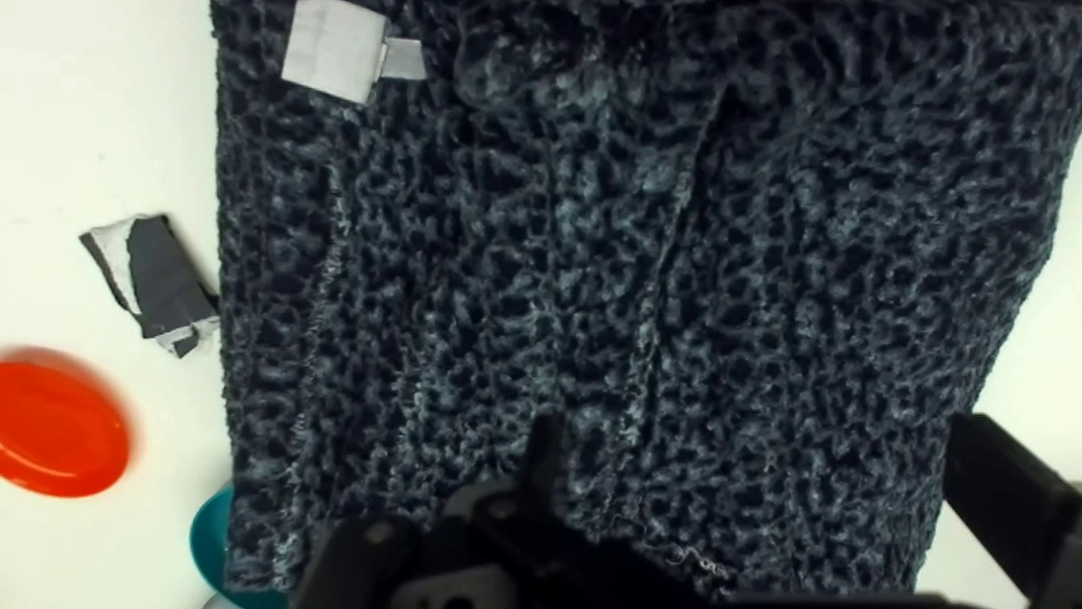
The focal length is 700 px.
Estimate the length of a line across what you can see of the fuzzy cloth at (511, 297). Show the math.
Real size ≈ 35.3 cm
Opposite edges: (222, 297), (1023, 297)
Size in pixels = 1023 − 222 = 801 px
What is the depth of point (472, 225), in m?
0.263
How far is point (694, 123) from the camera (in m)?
0.231
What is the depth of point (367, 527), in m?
0.106
